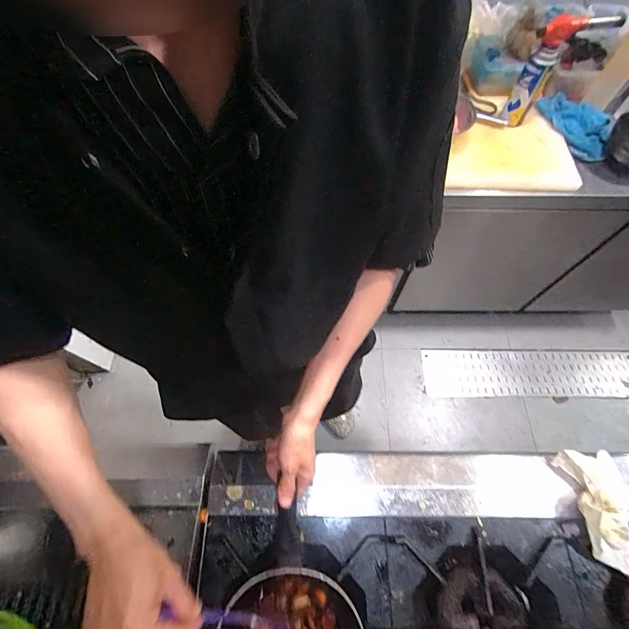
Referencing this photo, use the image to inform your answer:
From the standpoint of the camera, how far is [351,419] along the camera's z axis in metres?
1.457

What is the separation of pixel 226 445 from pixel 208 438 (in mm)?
37

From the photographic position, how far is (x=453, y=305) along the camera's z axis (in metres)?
1.989

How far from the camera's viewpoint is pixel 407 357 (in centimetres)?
166.4

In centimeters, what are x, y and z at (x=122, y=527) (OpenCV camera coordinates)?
(-19.2, 21.3, 33.3)

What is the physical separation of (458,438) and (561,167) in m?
1.100

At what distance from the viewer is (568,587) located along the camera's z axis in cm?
53.1

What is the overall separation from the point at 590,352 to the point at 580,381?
222mm

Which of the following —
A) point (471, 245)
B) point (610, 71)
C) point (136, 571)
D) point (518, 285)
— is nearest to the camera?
point (136, 571)

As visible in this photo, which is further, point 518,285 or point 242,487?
point 518,285

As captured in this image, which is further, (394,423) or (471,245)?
(471,245)

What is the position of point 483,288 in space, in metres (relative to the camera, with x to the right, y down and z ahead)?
(0.965, -0.145, 1.886)

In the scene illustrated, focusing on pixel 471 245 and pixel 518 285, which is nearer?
pixel 518 285

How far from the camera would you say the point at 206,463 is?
0.613 metres

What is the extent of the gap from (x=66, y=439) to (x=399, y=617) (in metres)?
0.547

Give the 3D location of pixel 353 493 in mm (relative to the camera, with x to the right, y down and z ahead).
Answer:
(71, 321, 592)

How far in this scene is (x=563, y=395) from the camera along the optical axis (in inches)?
63.16

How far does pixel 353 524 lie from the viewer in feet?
1.856

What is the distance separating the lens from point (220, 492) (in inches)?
23.04

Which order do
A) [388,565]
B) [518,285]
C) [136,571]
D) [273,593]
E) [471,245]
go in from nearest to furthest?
1. [136,571]
2. [273,593]
3. [388,565]
4. [518,285]
5. [471,245]

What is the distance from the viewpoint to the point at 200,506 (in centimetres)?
57.6

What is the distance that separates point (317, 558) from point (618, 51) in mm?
1607

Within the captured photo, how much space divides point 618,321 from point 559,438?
0.929m
